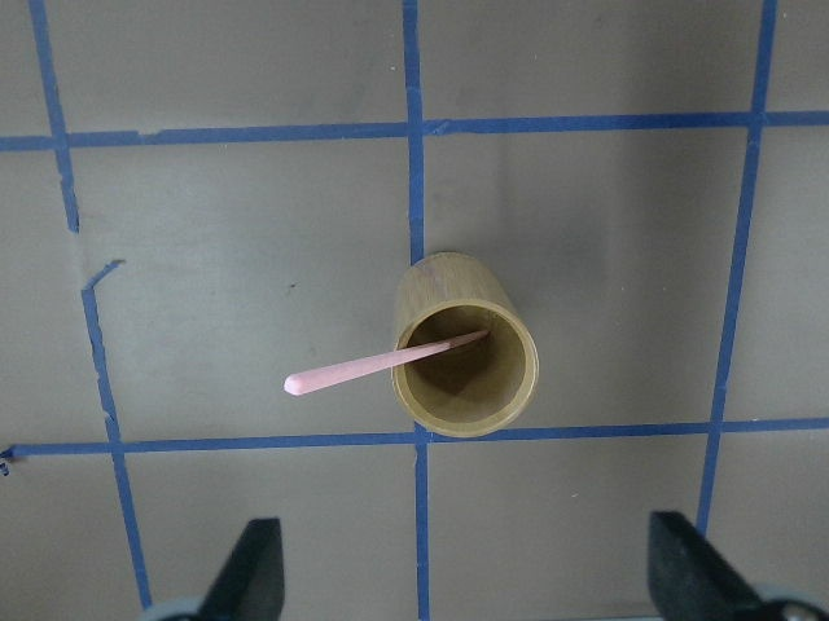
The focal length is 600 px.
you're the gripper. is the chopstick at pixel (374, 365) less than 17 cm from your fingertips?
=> Yes
